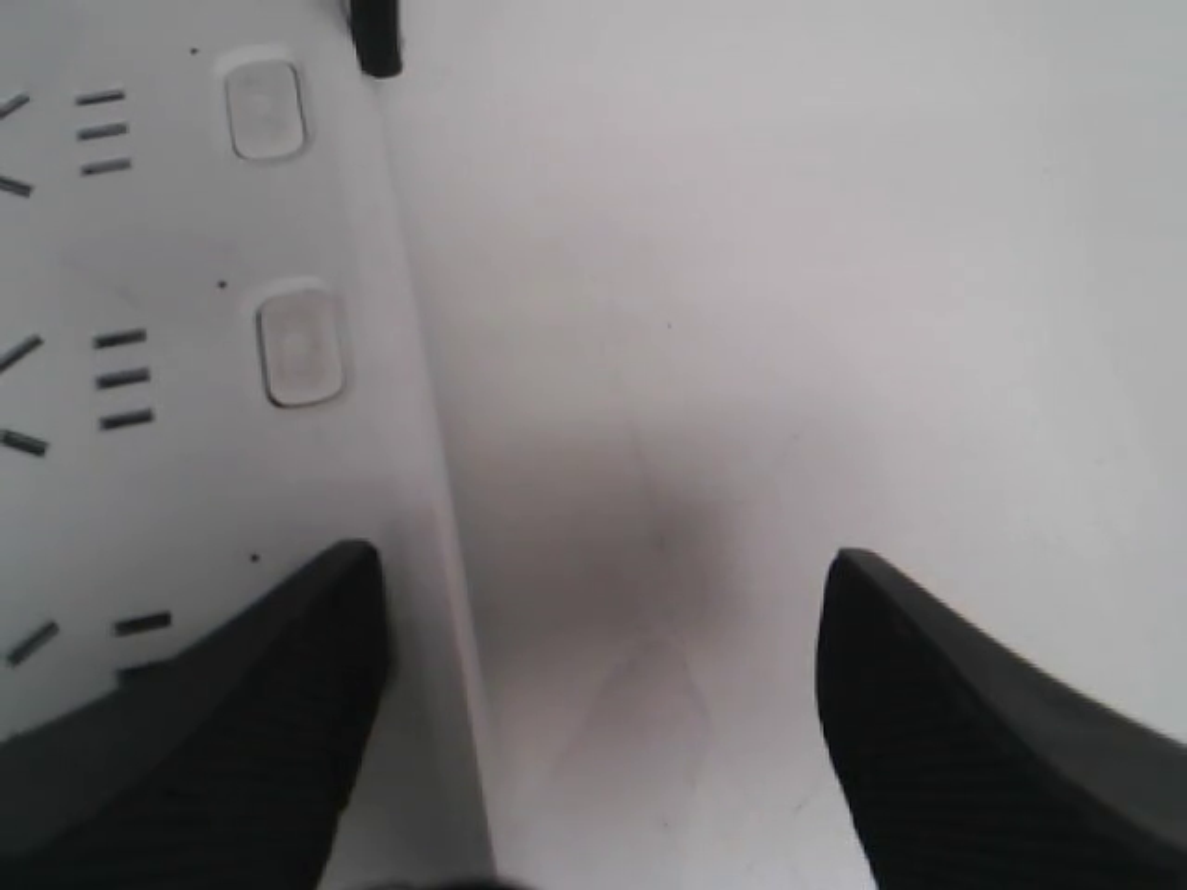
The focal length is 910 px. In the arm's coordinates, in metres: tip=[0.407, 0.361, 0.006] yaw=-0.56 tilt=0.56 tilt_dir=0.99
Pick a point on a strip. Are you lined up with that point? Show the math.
Strip: at (30, 343)
Spot straight below the gripper: (595, 649)
Offset right in the picture ≈ -0.079 m
Offset up in the picture ≈ 0.041 m
Picture right, in the arm's axes = (cos(yaw), sin(yaw)) = (cos(-0.56), sin(-0.56)) = (0.847, -0.531)
Picture up, in the arm's axes = (-sin(yaw), cos(yaw)) = (0.531, 0.847)
Move = offset right × picture right + offset up × picture up = -0.079 × (0.847, -0.531) + 0.041 × (0.531, 0.847) = (-0.045, 0.077) m
Target = tip + move = (0.407, 0.361) + (-0.045, 0.077) = (0.362, 0.438) m
Length of the move = √((-0.045)² + 0.077²) = 0.089 m
Lined up (within 0.02 m)? 0.089 ≥ 0.02, so no
